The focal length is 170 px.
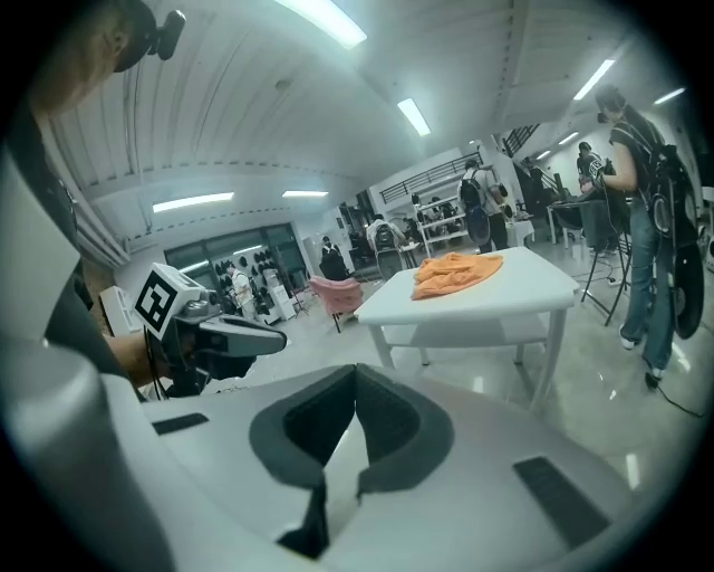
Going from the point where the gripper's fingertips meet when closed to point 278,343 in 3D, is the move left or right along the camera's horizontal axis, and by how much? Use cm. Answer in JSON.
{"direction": "left", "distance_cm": 8.9}

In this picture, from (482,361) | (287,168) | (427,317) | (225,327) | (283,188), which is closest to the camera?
(225,327)

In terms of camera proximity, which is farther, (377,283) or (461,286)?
(377,283)

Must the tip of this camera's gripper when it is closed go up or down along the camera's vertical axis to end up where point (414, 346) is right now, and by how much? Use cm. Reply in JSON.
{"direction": "down", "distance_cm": 22.3}

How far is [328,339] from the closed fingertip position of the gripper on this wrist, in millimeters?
2334

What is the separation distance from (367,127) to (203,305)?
127.65 inches

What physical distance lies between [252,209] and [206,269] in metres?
1.792

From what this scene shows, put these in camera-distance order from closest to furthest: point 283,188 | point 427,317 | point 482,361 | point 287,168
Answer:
point 427,317
point 482,361
point 287,168
point 283,188

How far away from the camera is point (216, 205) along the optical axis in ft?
8.316

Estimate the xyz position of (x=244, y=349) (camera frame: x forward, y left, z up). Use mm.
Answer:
(167, 129, -76)

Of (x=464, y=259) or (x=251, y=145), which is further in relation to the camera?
(x=251, y=145)

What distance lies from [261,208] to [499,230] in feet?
15.897

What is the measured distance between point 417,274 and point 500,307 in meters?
0.385

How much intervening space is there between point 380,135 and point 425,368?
356.4cm

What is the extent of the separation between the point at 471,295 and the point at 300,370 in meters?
1.866

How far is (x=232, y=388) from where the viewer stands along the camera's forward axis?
5.318 ft

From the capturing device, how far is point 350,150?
2700 mm

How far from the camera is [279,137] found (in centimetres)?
174.8

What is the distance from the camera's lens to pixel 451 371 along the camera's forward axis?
1058 millimetres

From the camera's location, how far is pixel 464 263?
0.625m

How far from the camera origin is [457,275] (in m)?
0.578

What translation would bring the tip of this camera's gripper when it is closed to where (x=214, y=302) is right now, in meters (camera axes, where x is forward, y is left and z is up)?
(0.090, 0.193, 0.026)

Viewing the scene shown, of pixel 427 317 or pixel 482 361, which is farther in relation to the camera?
pixel 482 361

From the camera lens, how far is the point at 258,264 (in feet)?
13.587

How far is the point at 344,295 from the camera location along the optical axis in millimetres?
2278

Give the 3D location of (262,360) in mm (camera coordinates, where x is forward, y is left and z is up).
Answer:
(2222, 1405, -1160)

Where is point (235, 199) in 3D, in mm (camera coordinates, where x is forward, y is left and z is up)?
(2729, 2387, 1668)
